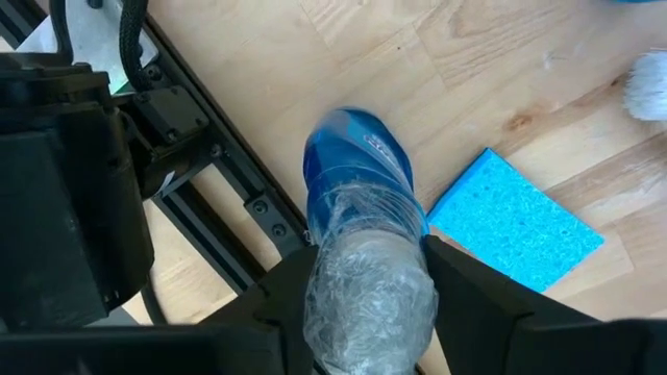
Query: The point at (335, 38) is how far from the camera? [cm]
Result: around 20.2 centimetres
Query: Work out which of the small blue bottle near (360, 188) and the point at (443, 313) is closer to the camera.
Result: the point at (443, 313)
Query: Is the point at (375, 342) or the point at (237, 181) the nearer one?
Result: the point at (375, 342)
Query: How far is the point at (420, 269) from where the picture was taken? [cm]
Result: around 8.1 centimetres
